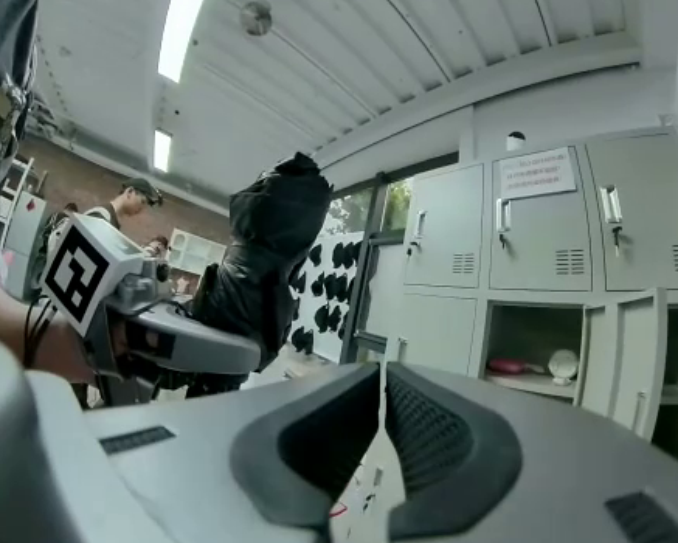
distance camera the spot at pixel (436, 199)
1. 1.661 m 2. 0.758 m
2
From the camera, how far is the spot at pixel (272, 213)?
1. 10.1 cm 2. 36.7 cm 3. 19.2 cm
3
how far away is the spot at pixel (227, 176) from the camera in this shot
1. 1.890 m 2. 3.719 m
2
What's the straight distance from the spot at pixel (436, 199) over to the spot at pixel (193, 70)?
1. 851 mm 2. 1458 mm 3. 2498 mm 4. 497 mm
3
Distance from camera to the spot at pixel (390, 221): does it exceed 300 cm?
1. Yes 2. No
2
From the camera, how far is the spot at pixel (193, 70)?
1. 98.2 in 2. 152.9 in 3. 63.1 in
3
